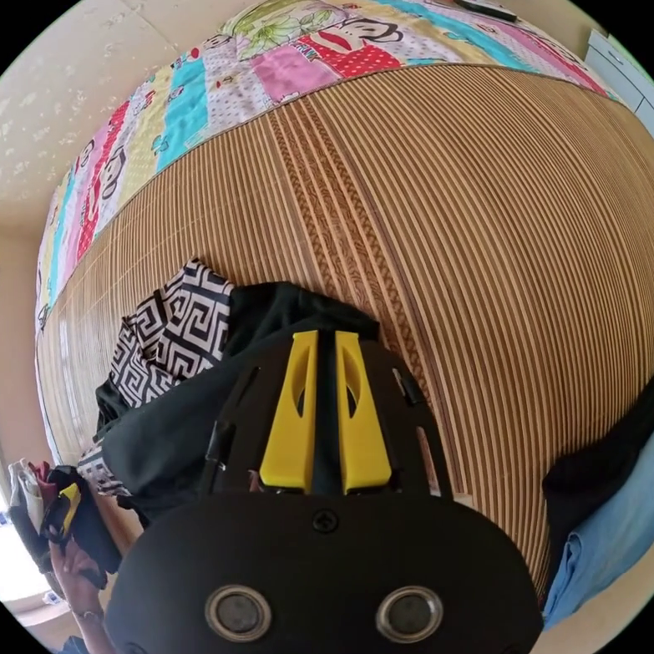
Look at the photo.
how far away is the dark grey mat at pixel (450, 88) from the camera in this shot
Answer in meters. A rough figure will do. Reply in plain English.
I can't spot any dark grey mat.
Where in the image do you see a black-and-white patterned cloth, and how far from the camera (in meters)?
(174, 329), 0.23 m
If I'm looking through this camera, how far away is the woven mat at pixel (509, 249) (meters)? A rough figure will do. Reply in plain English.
Looking through the camera, the woven mat at pixel (509, 249) is about 0.17 m away.
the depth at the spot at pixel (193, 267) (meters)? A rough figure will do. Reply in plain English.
The scene depth at the spot at pixel (193, 267) is 0.23 m.
